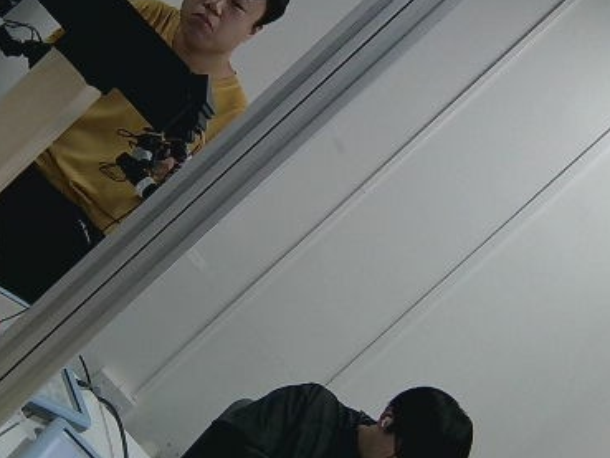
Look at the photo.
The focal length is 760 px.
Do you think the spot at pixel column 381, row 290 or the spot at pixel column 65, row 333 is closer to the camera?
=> spot at pixel column 65, row 333
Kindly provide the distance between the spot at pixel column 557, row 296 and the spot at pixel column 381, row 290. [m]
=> 0.60
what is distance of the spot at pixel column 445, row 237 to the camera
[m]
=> 2.64
